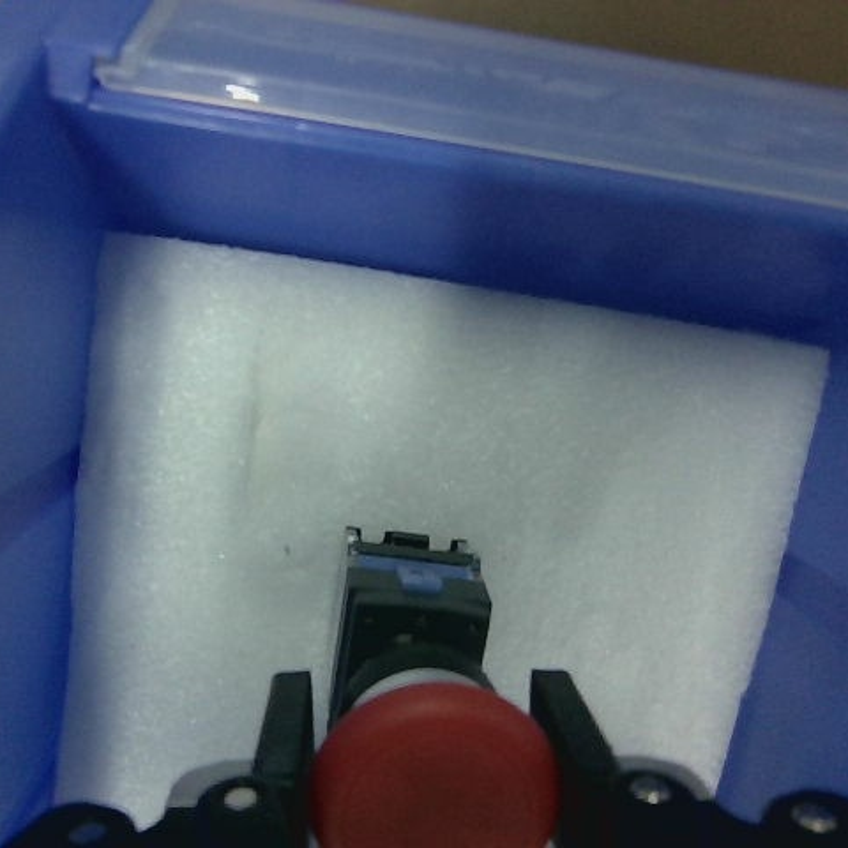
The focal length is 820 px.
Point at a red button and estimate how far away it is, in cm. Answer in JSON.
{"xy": [435, 764], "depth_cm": 11.8}
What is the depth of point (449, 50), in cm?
16.3
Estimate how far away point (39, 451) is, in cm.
16.7
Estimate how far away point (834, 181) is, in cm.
15.4
